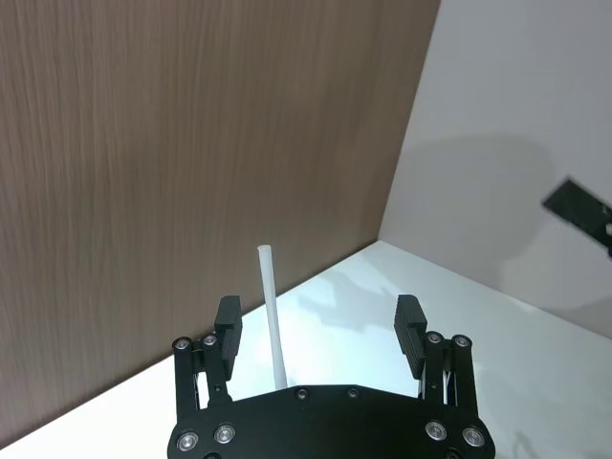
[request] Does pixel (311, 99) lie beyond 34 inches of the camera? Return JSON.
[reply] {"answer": false}
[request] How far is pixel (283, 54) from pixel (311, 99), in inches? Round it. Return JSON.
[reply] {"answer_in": 3}
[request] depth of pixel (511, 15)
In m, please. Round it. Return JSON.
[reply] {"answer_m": 0.55}
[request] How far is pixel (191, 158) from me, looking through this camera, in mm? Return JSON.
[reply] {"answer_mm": 333}
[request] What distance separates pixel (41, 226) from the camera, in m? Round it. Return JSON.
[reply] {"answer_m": 0.25}
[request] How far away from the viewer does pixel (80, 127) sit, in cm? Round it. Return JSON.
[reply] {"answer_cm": 25}
